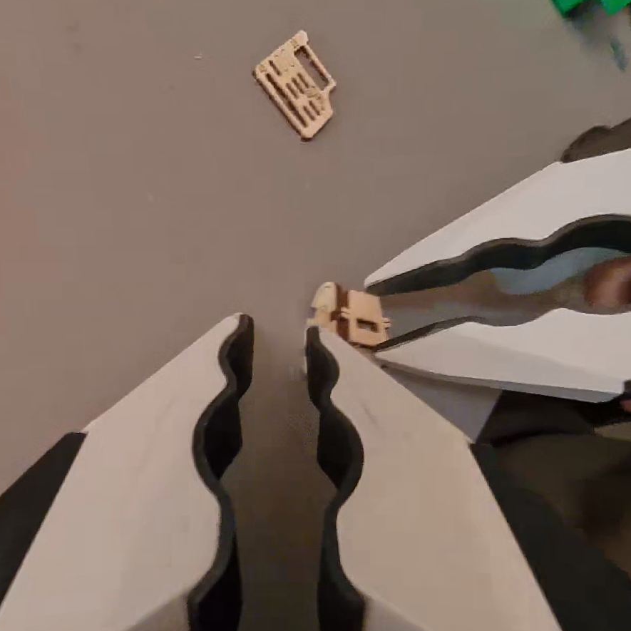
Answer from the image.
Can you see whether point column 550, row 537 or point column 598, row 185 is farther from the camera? point column 598, row 185
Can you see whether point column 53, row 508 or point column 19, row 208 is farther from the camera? point column 19, row 208
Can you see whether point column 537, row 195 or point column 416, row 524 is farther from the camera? point column 537, row 195
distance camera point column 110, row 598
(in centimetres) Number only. 6.4
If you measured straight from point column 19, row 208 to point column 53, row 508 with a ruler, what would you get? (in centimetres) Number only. 8.2
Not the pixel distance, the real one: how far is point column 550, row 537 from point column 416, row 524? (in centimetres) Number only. 1.8
